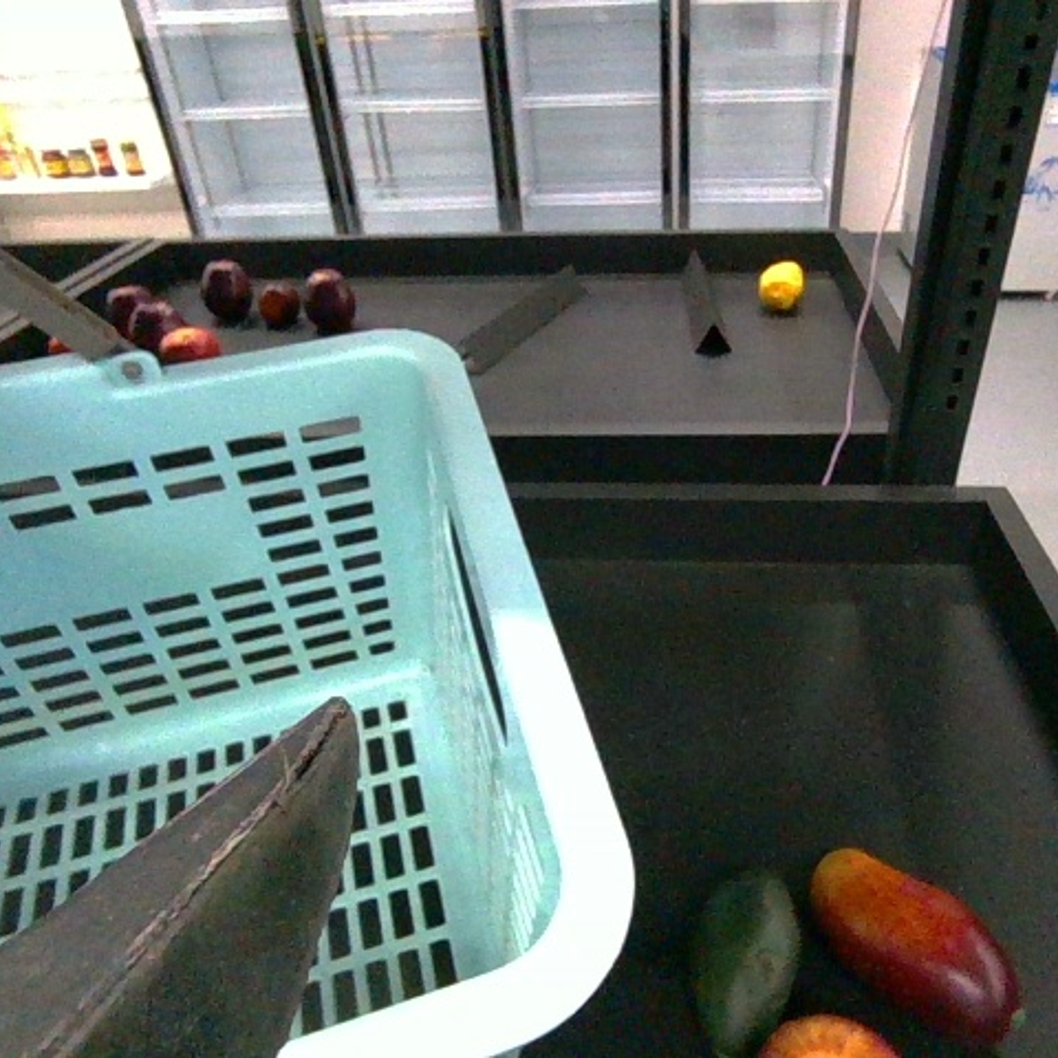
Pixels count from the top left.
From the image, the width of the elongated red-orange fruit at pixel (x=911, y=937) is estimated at 62 mm.
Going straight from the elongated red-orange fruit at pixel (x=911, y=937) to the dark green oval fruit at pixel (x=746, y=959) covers 89 mm.
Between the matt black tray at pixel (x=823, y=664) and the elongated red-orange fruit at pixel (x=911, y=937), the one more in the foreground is the elongated red-orange fruit.
